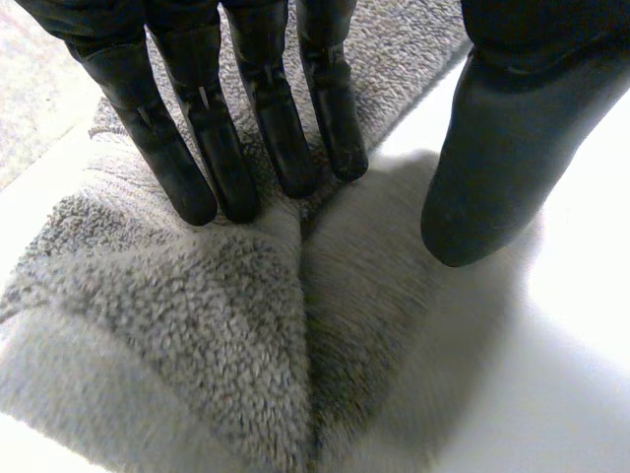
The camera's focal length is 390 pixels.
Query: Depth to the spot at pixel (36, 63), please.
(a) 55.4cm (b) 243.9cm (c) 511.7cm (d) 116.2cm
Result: (a) 55.4cm
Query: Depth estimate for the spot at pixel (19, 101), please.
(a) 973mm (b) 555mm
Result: (b) 555mm
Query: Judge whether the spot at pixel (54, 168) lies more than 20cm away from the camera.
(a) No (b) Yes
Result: (b) Yes
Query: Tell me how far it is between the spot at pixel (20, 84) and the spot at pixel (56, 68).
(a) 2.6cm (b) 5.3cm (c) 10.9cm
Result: (b) 5.3cm
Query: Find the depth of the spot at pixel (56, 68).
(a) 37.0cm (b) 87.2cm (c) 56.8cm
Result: (c) 56.8cm
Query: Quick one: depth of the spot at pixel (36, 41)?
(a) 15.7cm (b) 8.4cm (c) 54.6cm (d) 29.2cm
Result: (c) 54.6cm
